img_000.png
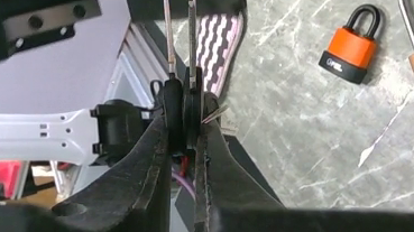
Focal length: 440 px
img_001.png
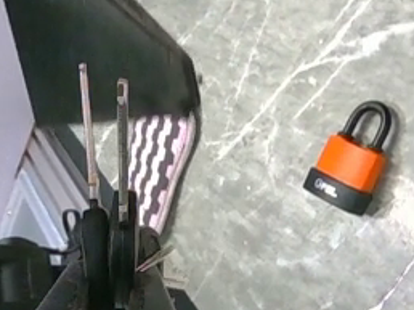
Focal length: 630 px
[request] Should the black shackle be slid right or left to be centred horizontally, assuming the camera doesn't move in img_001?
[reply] Left.
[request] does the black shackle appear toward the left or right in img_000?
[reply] Right.
